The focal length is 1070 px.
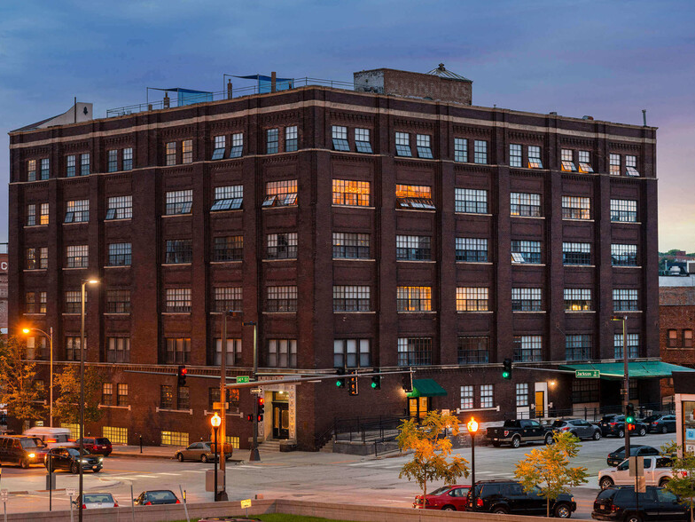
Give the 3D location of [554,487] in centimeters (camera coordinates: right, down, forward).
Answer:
(815, 891, 4228)

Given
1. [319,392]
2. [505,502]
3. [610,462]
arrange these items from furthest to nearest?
[319,392], [610,462], [505,502]

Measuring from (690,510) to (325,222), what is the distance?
39222mm

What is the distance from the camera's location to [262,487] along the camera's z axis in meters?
56.3

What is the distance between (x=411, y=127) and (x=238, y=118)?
12.9 meters

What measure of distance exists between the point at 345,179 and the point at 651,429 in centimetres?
2906

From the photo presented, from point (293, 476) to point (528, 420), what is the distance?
19.5 m

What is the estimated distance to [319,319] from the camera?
245 feet

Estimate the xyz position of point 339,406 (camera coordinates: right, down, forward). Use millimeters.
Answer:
(-527, 10107, 74811)

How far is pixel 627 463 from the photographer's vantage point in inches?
1976

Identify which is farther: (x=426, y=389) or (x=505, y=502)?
(x=426, y=389)

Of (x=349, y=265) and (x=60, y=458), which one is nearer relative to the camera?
(x=60, y=458)

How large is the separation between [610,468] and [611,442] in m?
17.1

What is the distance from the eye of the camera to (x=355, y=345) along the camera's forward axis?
76.9 meters

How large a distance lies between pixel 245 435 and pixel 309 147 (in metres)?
21.1

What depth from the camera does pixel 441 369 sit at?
262 feet

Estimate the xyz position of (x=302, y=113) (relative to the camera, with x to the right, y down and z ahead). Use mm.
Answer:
(-3175, -10466, 76042)

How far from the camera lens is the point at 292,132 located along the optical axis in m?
76.7

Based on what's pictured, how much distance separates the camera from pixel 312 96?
7555 centimetres

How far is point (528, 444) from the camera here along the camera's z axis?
73.3 m

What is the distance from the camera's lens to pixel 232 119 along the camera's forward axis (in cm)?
7932

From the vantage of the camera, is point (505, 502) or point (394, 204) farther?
point (394, 204)

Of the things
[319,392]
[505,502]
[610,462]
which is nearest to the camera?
[505,502]
